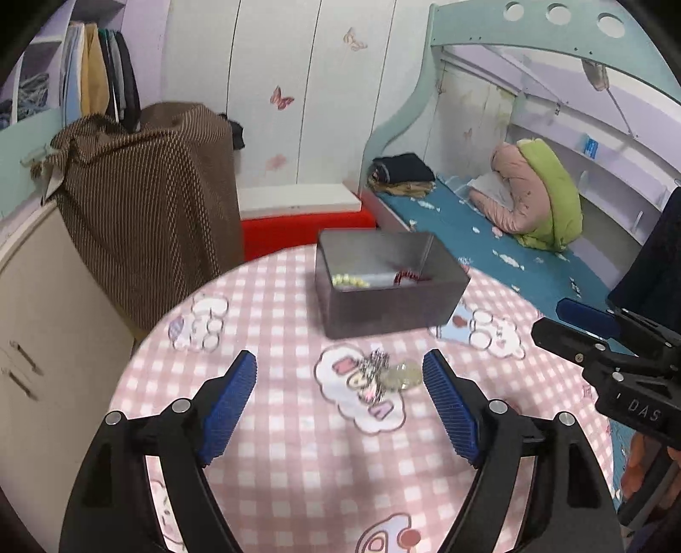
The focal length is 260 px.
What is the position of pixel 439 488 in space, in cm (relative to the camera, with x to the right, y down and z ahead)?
(7.7, 16.1, 15.2)

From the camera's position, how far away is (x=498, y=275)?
0.90m

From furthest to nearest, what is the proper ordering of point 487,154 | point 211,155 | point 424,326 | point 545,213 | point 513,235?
point 487,154, point 513,235, point 545,213, point 211,155, point 424,326

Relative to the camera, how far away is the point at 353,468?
0.17 metres

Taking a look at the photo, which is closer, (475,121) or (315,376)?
(315,376)

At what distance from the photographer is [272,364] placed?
0.753 feet

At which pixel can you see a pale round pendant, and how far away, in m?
[393, 374], 0.227 m

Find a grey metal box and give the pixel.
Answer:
[384,298]

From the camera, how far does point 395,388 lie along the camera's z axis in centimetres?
21.9

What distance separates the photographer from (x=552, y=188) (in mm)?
1003

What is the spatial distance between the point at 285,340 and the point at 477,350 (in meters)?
0.21

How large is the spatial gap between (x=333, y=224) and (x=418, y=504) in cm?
122.7

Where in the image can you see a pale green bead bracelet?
(350, 280)

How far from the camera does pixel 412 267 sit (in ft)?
1.13

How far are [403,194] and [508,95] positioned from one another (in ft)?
4.29

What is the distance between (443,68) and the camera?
1116mm

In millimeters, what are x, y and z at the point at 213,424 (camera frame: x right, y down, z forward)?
(-40, 44, 67)

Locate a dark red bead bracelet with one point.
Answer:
(408,276)

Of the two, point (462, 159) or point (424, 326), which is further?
point (462, 159)

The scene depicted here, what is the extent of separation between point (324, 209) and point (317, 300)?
103.0 centimetres

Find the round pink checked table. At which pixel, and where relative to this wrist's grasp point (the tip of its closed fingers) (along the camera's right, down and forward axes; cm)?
[298,468], offset (-3.3, 10.3, 3.1)

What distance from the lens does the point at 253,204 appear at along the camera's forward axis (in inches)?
46.33
